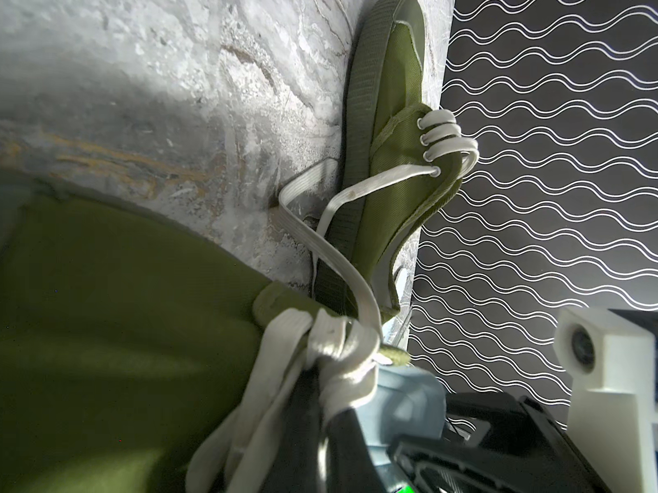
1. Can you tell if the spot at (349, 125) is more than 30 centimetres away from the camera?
no
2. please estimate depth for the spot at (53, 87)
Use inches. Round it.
Maybe 3 inches.
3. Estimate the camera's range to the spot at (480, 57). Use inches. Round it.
About 21 inches.
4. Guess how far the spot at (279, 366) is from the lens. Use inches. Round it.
Its depth is about 3 inches.
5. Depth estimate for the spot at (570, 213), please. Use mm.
Roughly 526 millimetres.
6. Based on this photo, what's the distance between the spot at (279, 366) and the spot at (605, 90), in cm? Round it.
About 67 centimetres.
